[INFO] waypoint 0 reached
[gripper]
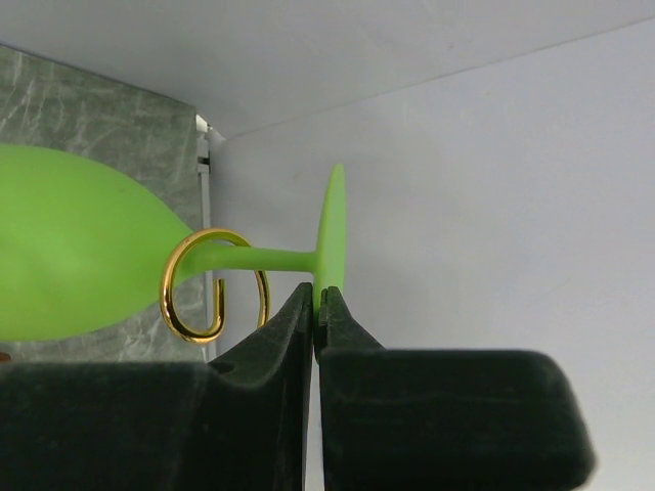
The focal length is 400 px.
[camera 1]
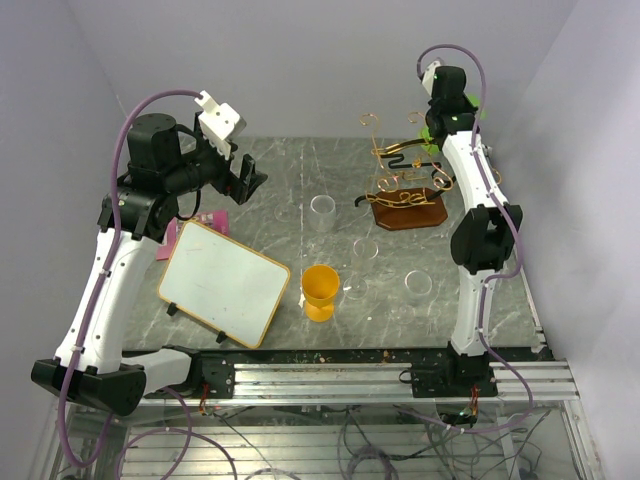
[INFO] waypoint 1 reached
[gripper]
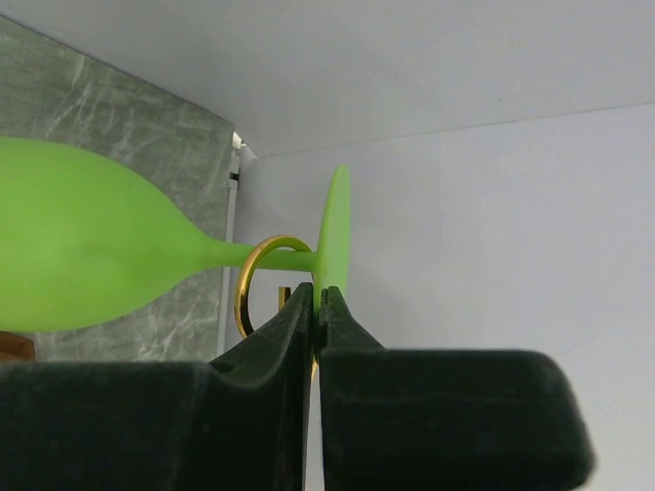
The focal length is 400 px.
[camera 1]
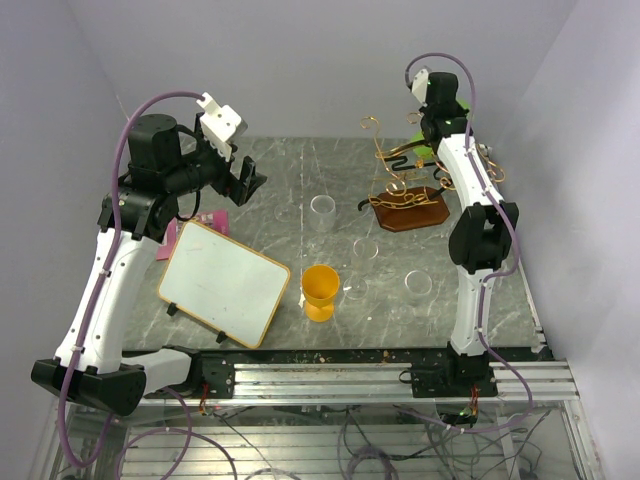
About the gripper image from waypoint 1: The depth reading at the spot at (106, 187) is 14.3 centimetres.
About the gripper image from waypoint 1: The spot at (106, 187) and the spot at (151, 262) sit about 3.1 centimetres from each other.
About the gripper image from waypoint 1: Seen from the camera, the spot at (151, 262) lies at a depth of 14.6 centimetres.
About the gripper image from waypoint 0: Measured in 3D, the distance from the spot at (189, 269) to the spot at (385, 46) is 24.2 centimetres.
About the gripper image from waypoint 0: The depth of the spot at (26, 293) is 13.3 centimetres.
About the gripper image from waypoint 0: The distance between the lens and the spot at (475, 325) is 33.0 centimetres.
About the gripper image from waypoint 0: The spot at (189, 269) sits 15.4 centimetres from the camera.
